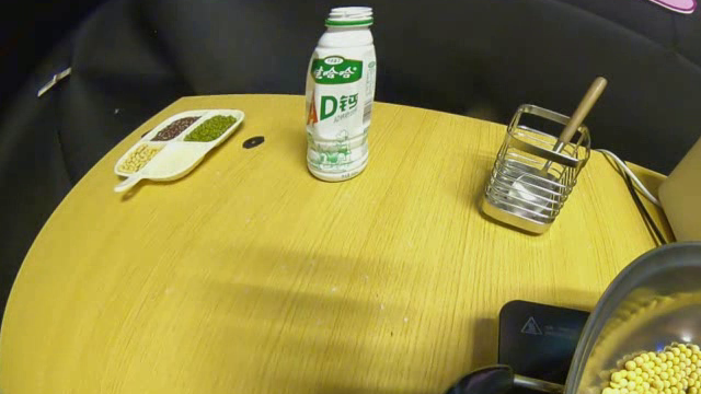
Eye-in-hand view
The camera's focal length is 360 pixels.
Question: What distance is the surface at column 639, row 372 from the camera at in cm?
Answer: Somewhere near 12.5 cm.

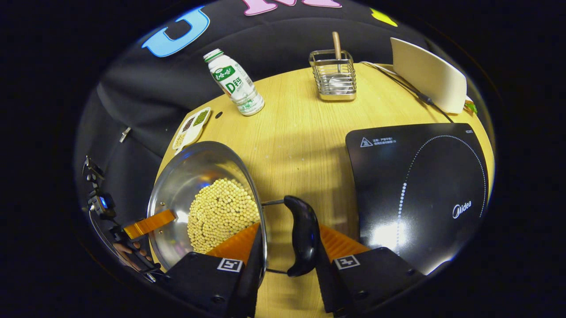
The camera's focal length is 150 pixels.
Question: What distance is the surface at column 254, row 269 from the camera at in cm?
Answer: Somewhere near 6.5 cm.

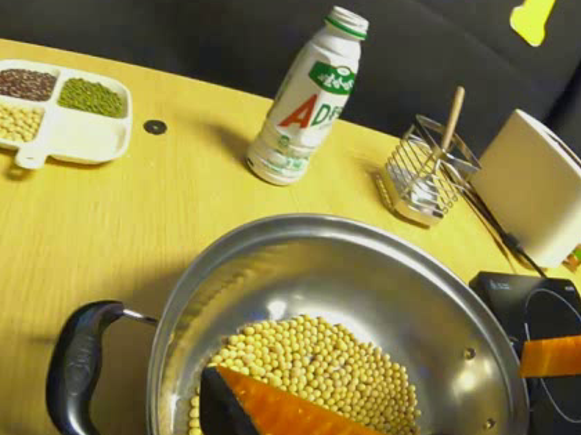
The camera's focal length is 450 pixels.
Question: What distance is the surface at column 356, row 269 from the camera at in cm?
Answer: Somewhere near 33.2 cm.

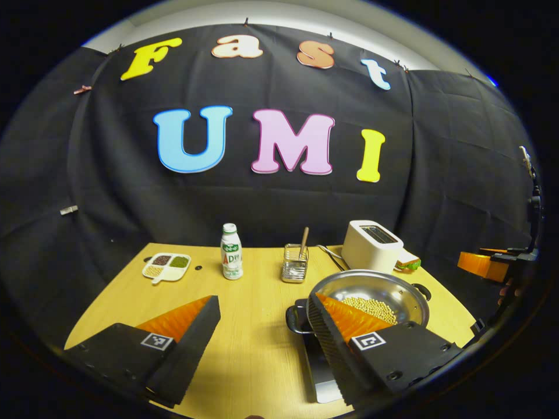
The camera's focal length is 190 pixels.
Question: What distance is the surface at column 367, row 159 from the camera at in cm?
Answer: Somewhere near 79.2 cm.

